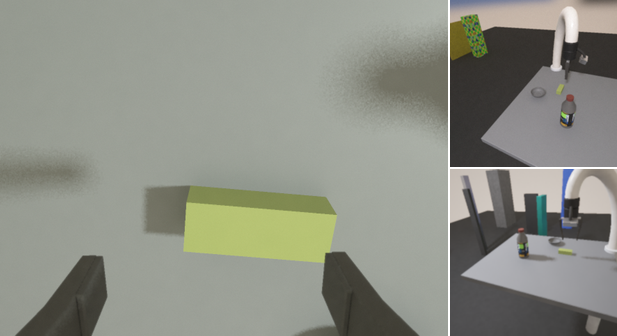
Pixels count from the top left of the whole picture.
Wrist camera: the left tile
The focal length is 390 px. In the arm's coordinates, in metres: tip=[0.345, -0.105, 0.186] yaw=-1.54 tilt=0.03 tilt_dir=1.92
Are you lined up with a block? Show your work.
Block: pixel (258, 224)
Spot straight below the gripper: (219, 165)
Offset right in the picture: about 0.019 m
Offset up in the picture: about -0.024 m
Picture right, in the arm's axes = (cos(yaw), sin(yaw)) = (cos(-1.54), sin(-1.54)) = (0.031, -1.000)
Picture up, in the arm's axes = (-sin(yaw), cos(yaw)) = (1.000, 0.031)
Move = offset right * picture right + offset up * picture up = 0.019 * (0.031, -1.000) + (-0.024) * (1.000, 0.031) = (-0.023, -0.020) m
Target = tip + move = (0.345, -0.105) + (-0.023, -0.020) = (0.322, -0.125) m
Distance to move = sqrt((-0.023)^2 + (-0.020)^2) = 0.030 m
Lined up (within 0.02 m)? 0.030 >= 0.02, so no
